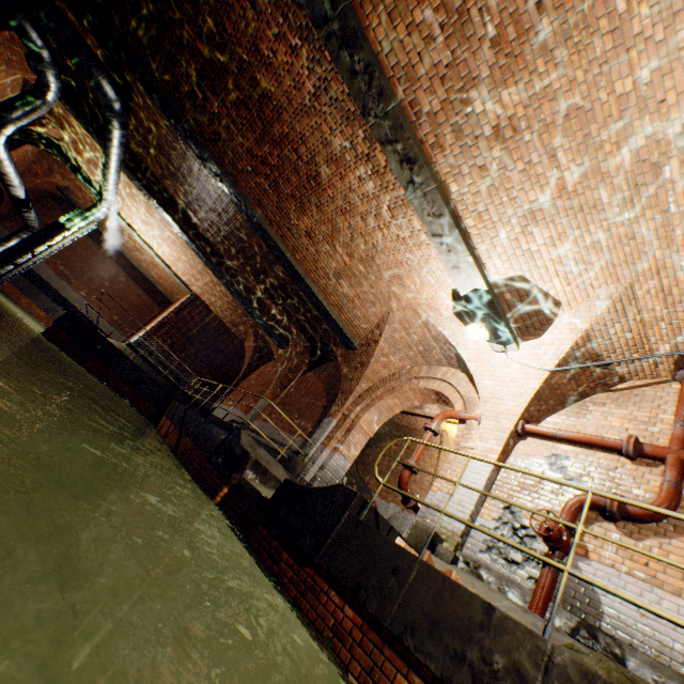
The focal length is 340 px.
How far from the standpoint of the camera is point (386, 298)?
28.8 ft

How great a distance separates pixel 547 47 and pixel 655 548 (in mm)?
6110

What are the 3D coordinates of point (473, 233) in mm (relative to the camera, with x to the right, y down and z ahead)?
(2172, -1785, 5629)

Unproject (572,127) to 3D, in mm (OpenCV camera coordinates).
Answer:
(2799, -2604, 4156)

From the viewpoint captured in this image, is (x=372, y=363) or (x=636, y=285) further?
(x=372, y=363)

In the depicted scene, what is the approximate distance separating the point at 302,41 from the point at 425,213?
3.16 m

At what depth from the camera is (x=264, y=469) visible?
291 inches

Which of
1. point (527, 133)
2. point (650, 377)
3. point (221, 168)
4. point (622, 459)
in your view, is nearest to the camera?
point (527, 133)

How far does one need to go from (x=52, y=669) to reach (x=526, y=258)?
10088 mm

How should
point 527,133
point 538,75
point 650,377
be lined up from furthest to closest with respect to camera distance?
point 650,377
point 527,133
point 538,75

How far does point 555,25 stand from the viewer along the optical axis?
144 inches

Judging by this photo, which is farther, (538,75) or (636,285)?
(636,285)

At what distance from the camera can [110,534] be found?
841 cm

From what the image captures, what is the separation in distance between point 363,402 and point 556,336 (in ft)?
18.1

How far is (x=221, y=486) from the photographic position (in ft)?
23.1

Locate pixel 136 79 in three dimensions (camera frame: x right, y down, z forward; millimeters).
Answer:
(-4679, -5967, 7777)

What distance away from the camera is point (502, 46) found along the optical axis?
13.1 feet

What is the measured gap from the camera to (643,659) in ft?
11.9

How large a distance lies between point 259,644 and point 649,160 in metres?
7.19

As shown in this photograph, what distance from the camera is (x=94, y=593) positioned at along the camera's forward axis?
269 inches

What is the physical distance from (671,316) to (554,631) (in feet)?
14.9

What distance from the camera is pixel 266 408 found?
14055mm

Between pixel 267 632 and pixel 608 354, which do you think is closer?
pixel 267 632
